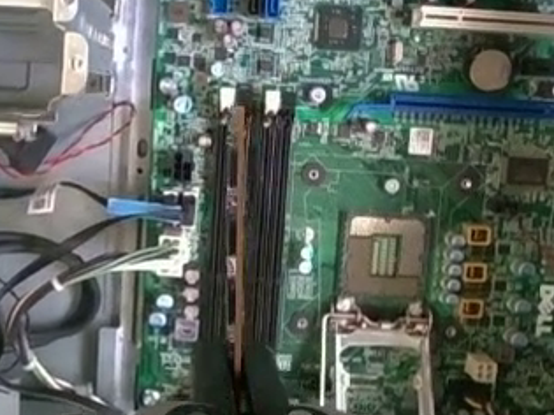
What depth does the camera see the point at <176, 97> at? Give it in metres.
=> 0.325 meters
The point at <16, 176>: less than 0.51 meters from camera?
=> yes
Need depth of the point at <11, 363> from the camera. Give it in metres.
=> 0.334 meters
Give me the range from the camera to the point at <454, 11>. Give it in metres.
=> 0.325 meters
